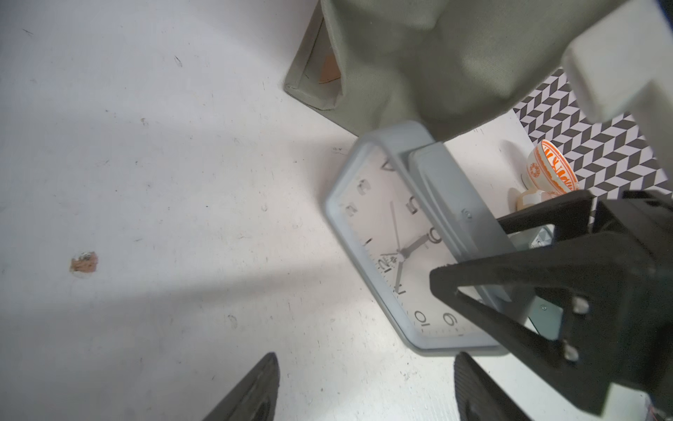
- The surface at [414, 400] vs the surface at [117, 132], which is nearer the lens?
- the surface at [117, 132]
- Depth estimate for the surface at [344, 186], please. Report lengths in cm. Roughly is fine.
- 19 cm
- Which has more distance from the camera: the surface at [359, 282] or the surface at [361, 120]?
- the surface at [361, 120]
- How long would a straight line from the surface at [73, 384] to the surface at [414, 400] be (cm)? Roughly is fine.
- 20 cm
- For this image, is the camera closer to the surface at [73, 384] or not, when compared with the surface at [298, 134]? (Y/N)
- Y
